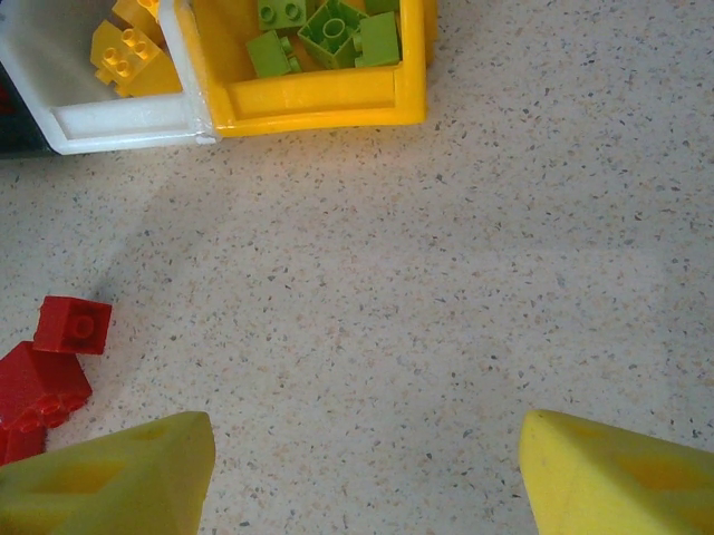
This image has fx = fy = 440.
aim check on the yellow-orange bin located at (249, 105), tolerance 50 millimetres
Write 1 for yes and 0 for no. 0
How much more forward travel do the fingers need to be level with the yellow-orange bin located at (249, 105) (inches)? 7.2 inches
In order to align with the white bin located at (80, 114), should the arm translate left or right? left
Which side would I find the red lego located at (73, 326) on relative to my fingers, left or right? left
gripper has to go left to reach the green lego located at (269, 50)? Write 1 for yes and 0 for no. 1
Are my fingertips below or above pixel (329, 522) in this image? above
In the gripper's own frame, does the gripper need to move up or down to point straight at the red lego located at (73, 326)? down
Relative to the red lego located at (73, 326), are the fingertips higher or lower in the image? lower
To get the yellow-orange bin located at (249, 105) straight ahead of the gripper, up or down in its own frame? up
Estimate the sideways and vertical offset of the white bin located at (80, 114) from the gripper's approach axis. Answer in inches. 6.8 inches to the left, 1.7 inches up
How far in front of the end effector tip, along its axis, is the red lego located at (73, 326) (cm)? 14.2 centimetres
